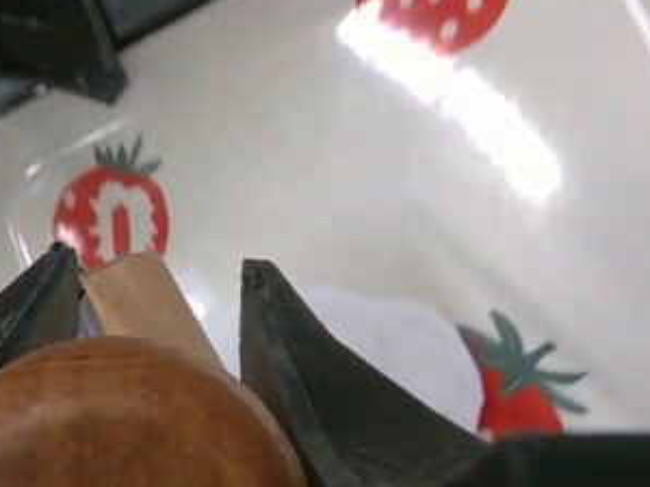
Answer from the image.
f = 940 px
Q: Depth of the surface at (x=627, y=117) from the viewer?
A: roughly 284 mm
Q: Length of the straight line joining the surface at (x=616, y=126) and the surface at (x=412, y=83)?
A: roughly 61 mm
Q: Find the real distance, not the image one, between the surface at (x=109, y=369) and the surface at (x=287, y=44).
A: roughly 244 mm
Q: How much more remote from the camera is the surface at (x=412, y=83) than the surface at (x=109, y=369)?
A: roughly 221 mm
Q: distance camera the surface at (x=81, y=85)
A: roughly 310 mm
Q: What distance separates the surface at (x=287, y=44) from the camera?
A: roughly 312 mm
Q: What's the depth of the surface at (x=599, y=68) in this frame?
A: roughly 286 mm
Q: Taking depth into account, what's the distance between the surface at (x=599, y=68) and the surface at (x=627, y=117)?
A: roughly 17 mm
